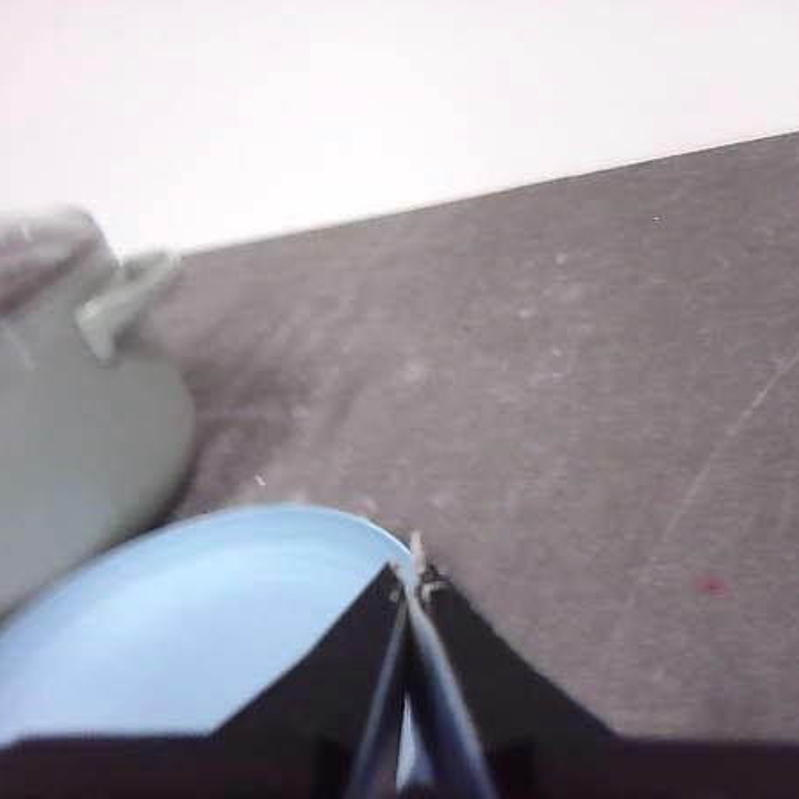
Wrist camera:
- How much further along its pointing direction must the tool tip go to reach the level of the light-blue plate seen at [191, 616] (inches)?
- 6.9 in.
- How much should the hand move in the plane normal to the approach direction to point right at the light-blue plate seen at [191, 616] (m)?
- Left 0.092 m and down 0.127 m.
